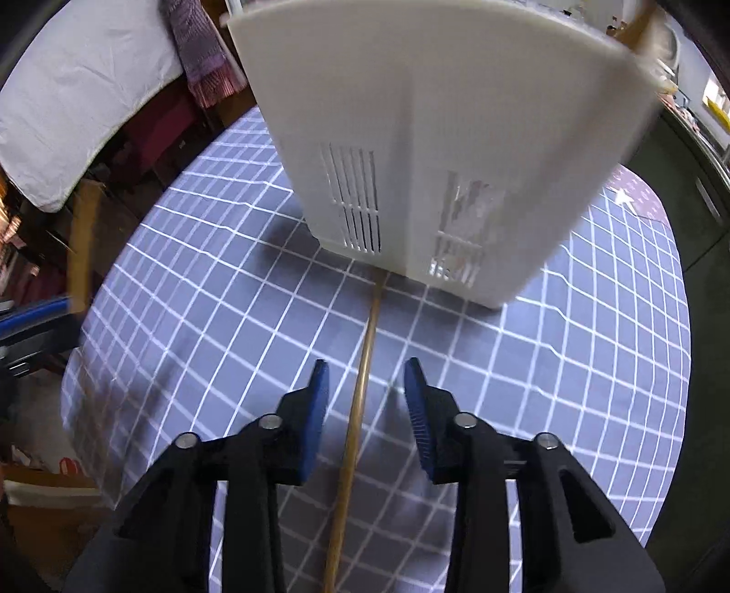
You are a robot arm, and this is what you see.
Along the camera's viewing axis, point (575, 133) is 2 in out.
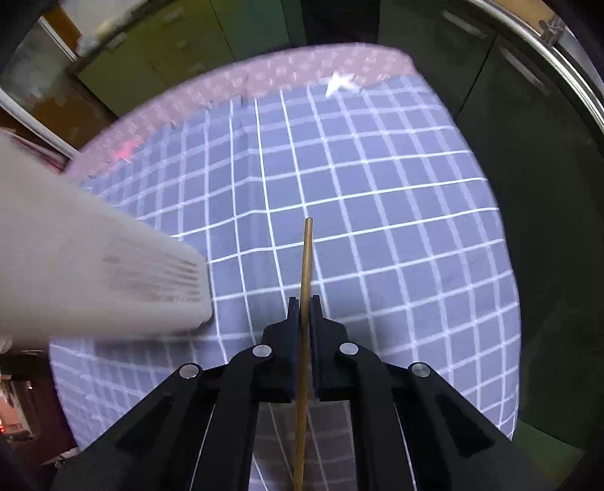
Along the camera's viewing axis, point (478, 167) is 7 in out.
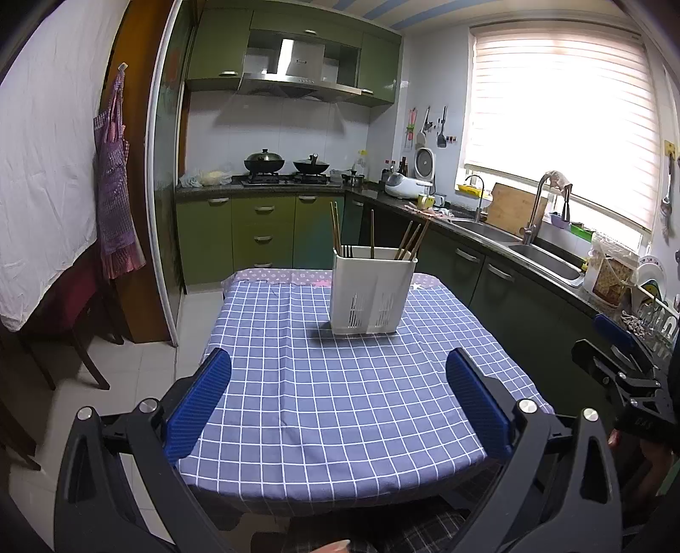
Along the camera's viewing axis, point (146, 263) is 43 in out.
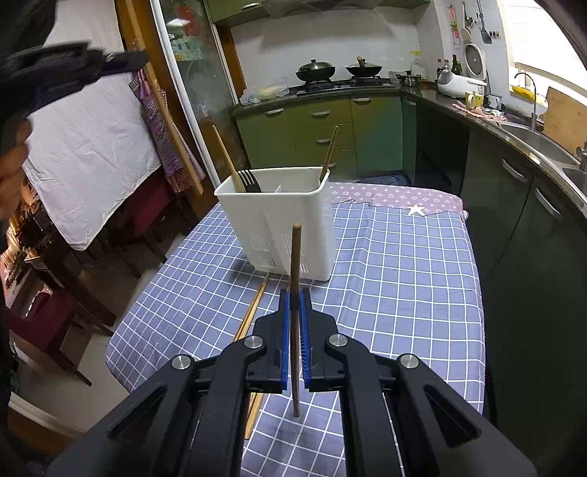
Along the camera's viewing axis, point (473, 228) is 31 in out.
